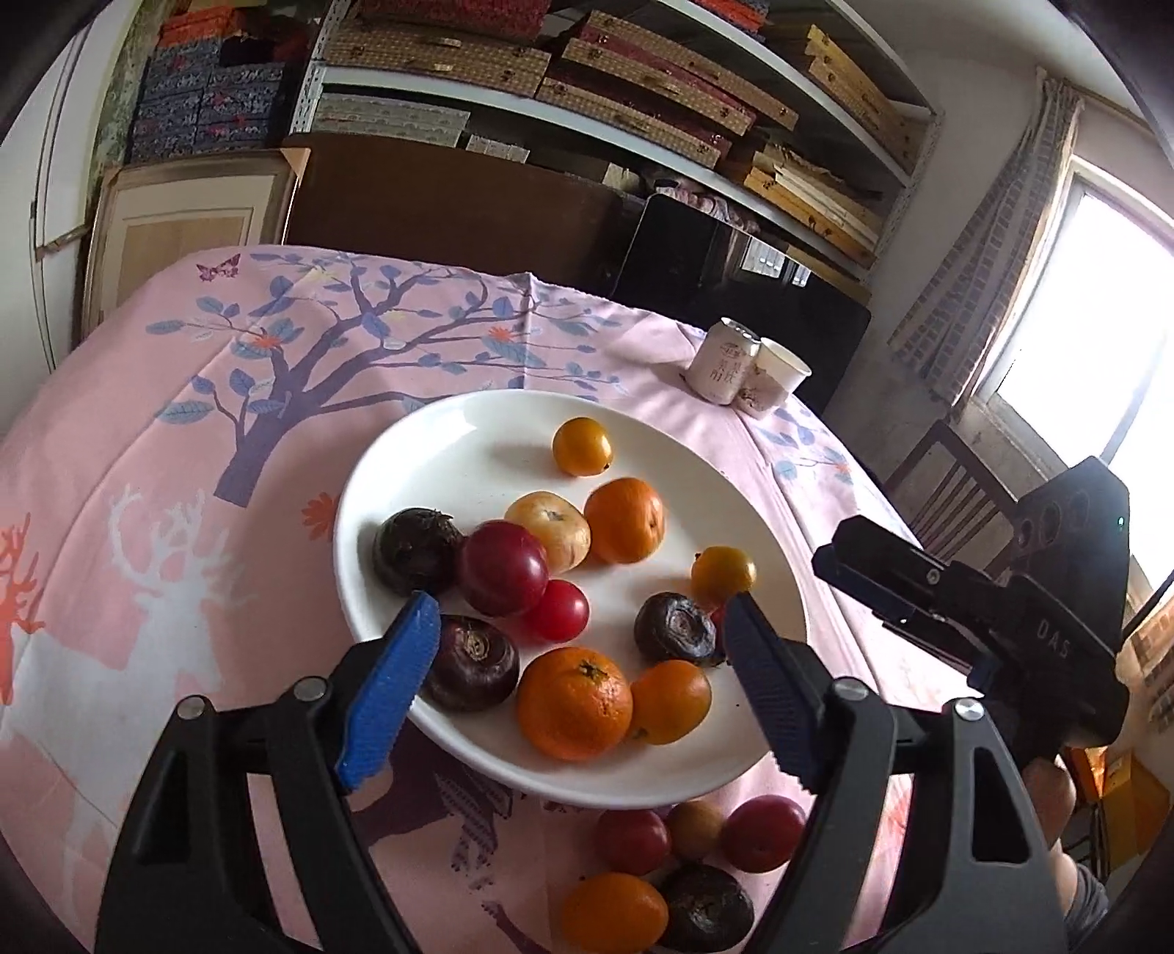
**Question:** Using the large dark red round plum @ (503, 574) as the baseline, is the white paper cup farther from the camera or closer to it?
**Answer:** Farther.

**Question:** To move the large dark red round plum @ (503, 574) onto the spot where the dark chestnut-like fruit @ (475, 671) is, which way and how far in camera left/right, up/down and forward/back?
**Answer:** Left 0.9 cm, then down 3.4 cm, then back 1.7 cm.

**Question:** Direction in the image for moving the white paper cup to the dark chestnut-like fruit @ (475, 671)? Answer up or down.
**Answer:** Down.

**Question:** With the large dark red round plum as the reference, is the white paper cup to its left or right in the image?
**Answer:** Right.

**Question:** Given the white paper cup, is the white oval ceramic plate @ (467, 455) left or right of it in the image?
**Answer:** Left.

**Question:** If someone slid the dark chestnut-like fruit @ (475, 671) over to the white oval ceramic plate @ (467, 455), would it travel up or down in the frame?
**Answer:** Up.

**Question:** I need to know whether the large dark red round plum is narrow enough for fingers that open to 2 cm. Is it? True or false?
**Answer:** False.

